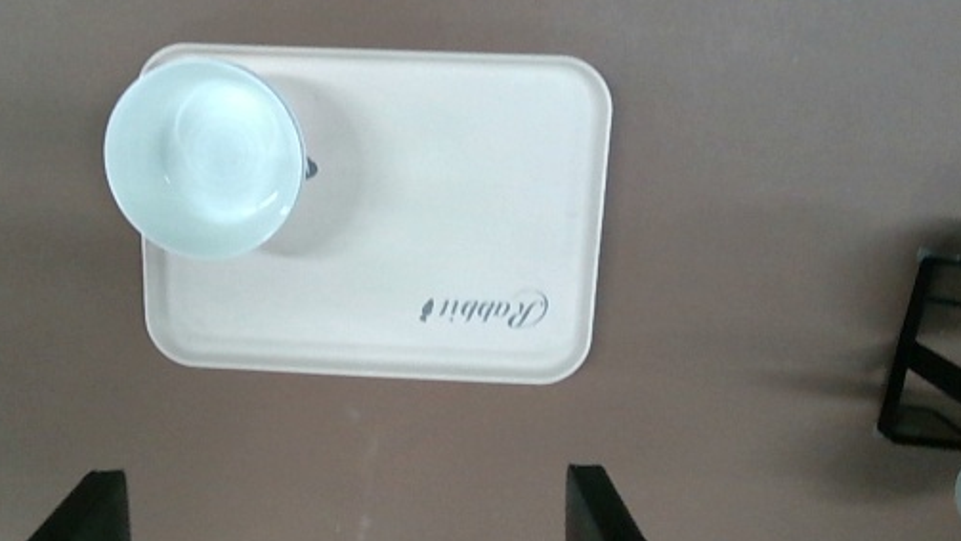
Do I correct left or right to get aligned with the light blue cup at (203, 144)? Left for the light blue cup at (203, 144).
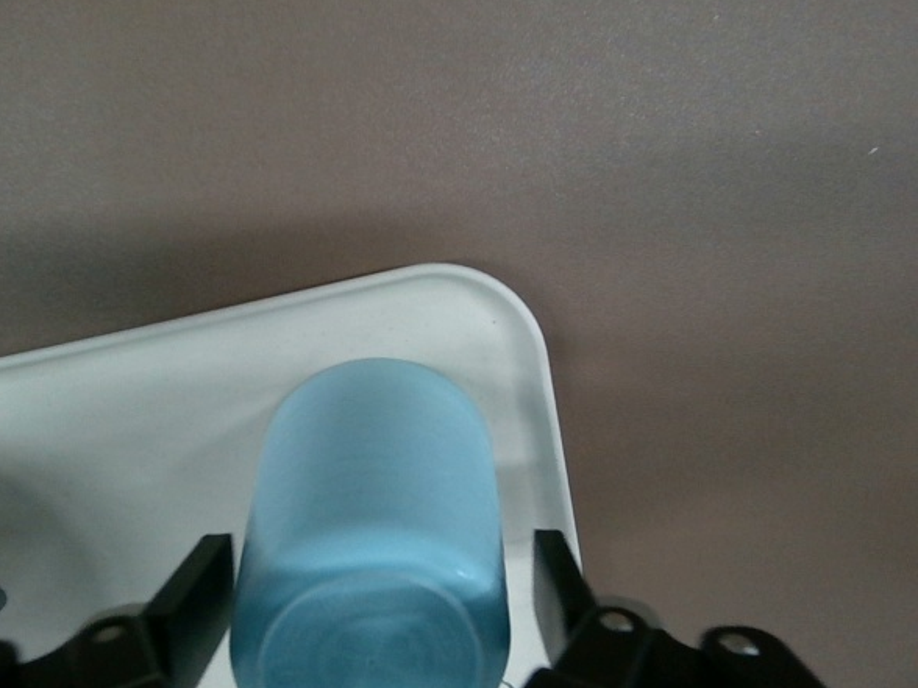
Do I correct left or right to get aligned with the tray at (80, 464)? Left for the tray at (80, 464).
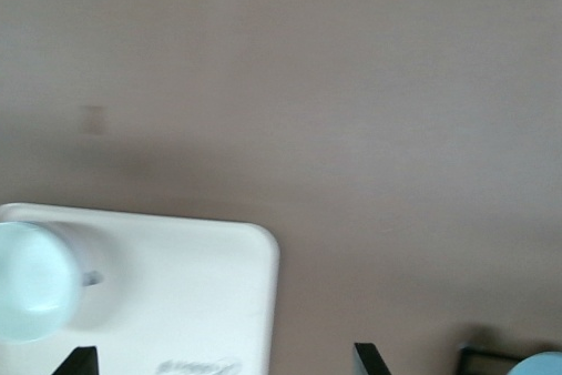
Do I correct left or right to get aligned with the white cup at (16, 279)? Left for the white cup at (16, 279).
